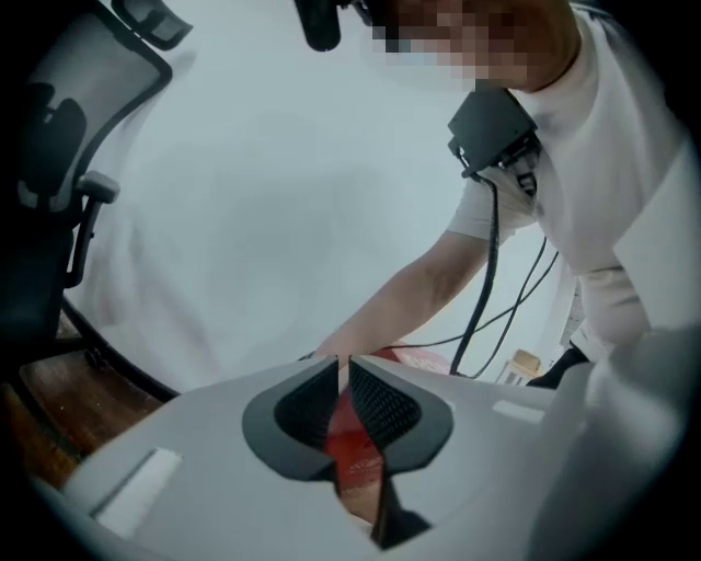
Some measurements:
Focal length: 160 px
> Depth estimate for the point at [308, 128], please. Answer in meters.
~0.310 m
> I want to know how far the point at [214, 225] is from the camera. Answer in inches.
~11.4 in
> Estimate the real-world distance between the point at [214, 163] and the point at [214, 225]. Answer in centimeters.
~14.4 cm
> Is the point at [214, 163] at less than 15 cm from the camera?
nope
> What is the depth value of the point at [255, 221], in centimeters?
~31.9 cm
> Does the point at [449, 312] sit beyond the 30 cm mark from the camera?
yep
